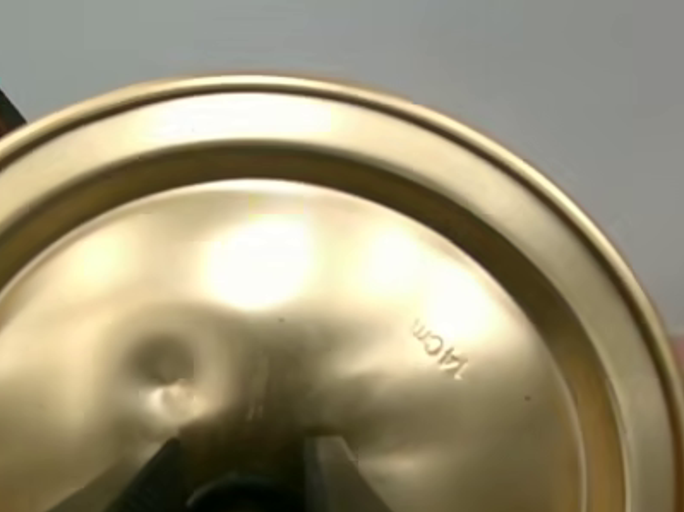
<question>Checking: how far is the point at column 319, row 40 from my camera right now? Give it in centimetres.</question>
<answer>~40.3 cm</answer>
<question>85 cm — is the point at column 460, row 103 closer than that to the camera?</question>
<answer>Yes</answer>
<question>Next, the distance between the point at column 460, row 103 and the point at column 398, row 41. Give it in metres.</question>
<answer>~0.056 m</answer>
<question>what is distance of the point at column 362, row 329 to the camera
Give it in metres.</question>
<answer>~0.139 m</answer>
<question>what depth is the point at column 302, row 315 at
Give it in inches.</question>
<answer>~5.4 in</answer>
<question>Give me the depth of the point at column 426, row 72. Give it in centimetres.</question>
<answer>~40.6 cm</answer>
